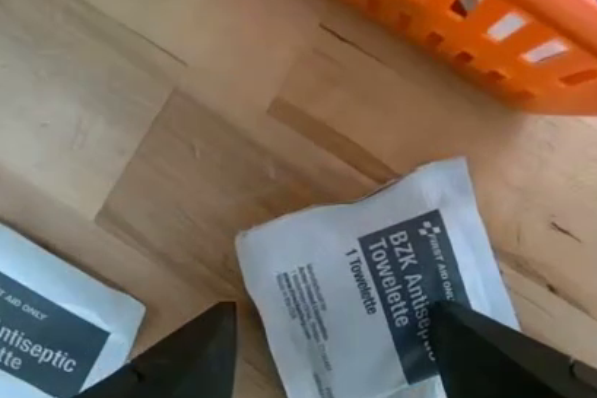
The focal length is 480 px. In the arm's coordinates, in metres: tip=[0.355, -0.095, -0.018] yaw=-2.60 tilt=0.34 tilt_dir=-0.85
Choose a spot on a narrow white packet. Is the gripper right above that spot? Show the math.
Narrow white packet: pixel (18, 330)
Going straight down, the gripper lands at: (343, 319)
Error right in the image ≈ -0.074 m
Error up in the image ≈ -0.002 m
Image right, in the arm's axes = (cos(yaw), sin(yaw)) = (cos(-2.60), sin(-2.60)) = (-0.857, -0.516)
Image up, in the arm's axes = (-sin(yaw), cos(yaw)) = (0.516, -0.857)
Move = error right × image right + error up × image up = -0.074 × (-0.857, -0.516) + (-0.002) × (0.516, -0.857) = (0.062, 0.040) m
Goal = tip + move = (0.355, -0.095) + (0.062, 0.040) = (0.417, -0.055) m
Distance to move = √(0.062² + 0.040²) = 0.074 m
Lined up (within 0.02 m)? 0.074 ≥ 0.02, so no
